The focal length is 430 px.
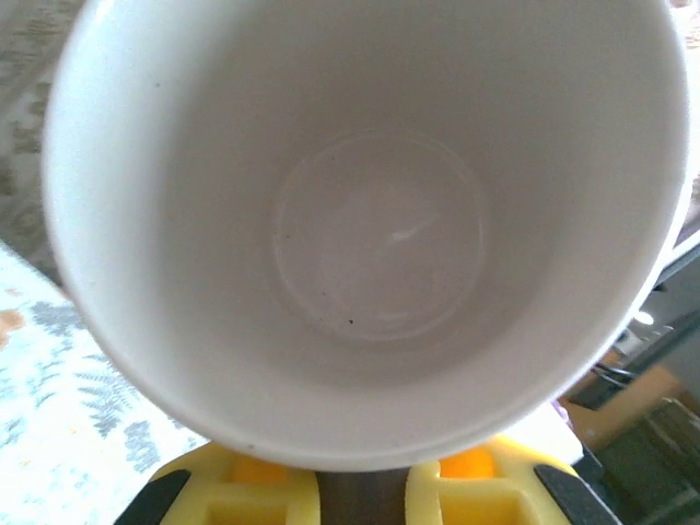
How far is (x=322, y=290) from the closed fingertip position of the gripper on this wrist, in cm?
3.7

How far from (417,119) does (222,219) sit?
0.181 ft

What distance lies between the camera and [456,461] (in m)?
0.07

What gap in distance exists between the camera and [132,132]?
2.86 inches

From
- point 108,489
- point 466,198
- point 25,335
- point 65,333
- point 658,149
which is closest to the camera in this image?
point 658,149

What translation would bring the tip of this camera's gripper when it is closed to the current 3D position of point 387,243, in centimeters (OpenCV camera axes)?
(0.8, -4.0, 2.4)

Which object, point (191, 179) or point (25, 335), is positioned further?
point (25, 335)

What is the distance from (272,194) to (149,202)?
0.04 metres

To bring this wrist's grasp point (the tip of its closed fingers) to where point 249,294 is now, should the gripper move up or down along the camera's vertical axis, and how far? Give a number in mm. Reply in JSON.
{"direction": "up", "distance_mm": 27}

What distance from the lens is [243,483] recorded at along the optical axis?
0.195ft

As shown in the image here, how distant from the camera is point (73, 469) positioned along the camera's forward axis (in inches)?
16.62

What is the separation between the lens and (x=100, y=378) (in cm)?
52.3

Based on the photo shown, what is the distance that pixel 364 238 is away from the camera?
0.12 meters

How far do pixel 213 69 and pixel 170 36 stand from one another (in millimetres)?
12

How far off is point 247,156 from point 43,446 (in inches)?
18.27

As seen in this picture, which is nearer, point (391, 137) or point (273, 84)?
point (273, 84)

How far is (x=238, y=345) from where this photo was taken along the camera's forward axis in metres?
0.08

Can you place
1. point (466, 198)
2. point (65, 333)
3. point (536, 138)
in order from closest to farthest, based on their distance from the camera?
point (536, 138), point (466, 198), point (65, 333)

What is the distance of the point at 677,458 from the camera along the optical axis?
2515 millimetres

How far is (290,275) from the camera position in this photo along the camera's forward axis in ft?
0.38

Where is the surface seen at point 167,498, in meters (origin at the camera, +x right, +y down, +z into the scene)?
(-0.025, 0.031, 0.056)

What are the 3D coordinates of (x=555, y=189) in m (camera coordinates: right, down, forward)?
(0.038, -0.014, 0.080)

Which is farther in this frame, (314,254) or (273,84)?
(314,254)

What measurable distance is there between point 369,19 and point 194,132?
0.04 m

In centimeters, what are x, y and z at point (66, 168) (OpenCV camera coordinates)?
(-4.1, -1.3, 6.0)

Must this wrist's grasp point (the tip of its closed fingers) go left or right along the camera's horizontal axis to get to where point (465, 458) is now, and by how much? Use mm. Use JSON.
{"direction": "right", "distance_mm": 17}

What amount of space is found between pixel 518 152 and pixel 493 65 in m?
0.02
